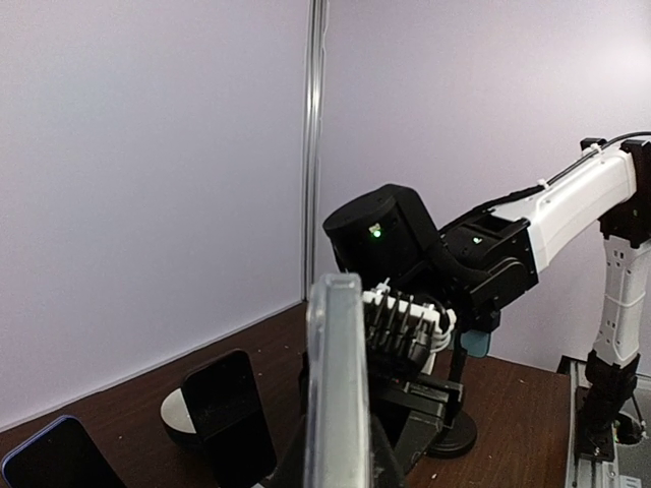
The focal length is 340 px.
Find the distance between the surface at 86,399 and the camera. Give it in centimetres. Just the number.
43.4
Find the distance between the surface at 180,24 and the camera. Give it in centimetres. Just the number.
52.9
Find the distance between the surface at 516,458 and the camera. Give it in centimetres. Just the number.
36.7
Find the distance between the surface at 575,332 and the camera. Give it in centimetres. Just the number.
60.3
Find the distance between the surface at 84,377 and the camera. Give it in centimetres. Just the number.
48.9
